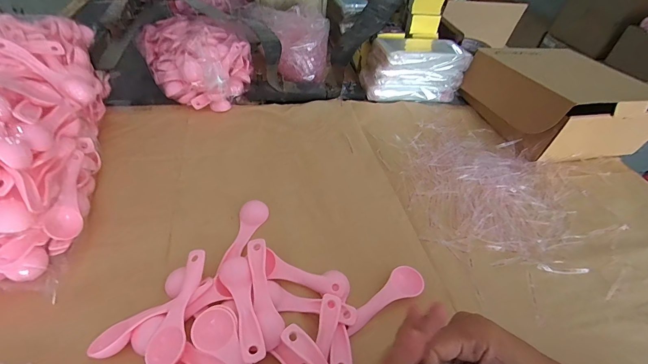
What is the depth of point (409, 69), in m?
0.63
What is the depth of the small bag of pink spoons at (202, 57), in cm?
62.4
